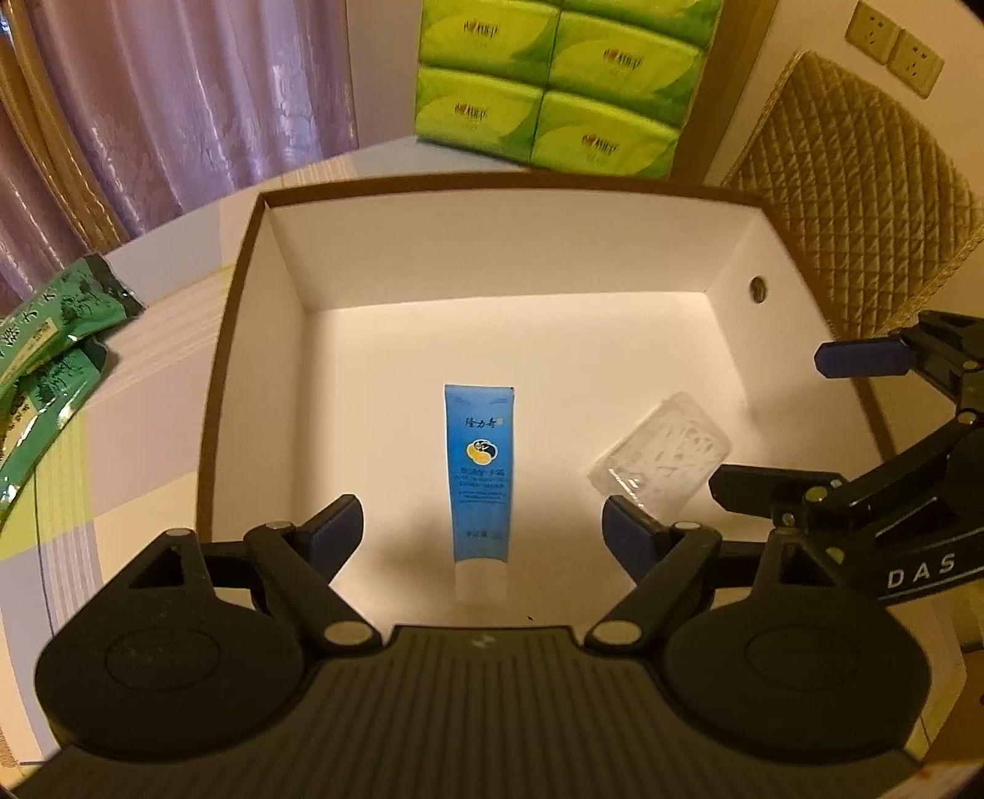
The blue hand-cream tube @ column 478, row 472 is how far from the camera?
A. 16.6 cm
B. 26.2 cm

B.

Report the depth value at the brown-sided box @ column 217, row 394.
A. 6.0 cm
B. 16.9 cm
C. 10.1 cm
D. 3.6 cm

B.

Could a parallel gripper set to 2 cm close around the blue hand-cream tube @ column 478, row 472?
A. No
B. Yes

A.

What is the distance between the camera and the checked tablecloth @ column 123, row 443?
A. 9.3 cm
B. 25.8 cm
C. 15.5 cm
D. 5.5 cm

B.

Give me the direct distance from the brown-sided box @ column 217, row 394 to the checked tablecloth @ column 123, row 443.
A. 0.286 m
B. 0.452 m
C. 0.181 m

C.

